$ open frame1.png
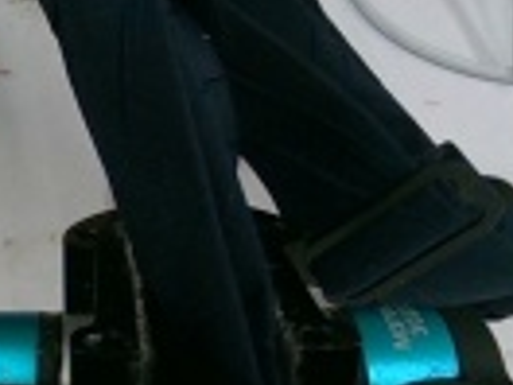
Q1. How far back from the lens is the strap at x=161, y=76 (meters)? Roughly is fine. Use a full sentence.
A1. The camera's distance to the strap at x=161, y=76 comes out to 0.08 meters.

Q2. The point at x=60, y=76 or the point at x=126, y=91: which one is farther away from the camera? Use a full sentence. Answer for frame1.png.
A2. Of the point at x=60, y=76 and the point at x=126, y=91, the one with the larger depth is the point at x=60, y=76.

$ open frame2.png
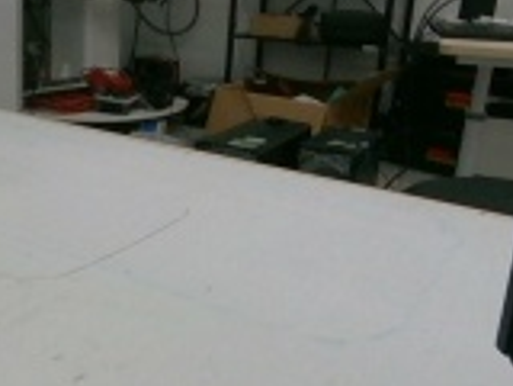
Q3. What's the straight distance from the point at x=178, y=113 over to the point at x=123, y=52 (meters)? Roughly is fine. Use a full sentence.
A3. The point at x=178, y=113 and the point at x=123, y=52 sit about 0.52 meters from each other.

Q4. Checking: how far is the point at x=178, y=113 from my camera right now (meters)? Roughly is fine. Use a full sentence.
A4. The camera's distance to the point at x=178, y=113 comes out to 3.25 meters.

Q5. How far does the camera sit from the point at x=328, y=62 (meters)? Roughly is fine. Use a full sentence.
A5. The point at x=328, y=62 has a depth from the camera of 3.27 meters.

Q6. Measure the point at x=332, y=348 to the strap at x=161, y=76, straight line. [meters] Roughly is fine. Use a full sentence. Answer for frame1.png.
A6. The point at x=332, y=348 and the strap at x=161, y=76 are 0.03 meters apart.

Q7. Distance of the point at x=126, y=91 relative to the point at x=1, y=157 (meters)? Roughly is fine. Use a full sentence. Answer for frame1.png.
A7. distance from the point at x=1, y=157 to the point at x=126, y=91 is roughly 0.24 meters

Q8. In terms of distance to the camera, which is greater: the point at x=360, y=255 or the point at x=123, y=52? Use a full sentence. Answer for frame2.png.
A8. Of the point at x=360, y=255 and the point at x=123, y=52, the one with the larger depth is the point at x=123, y=52.

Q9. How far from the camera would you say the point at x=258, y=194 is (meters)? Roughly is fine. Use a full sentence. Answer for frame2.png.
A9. The estimated depth of the point at x=258, y=194 from the camera is 0.44 meters.

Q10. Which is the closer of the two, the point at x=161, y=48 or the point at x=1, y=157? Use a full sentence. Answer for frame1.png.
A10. Of the point at x=1, y=157 and the point at x=161, y=48, the one nearer the lens is the point at x=161, y=48.

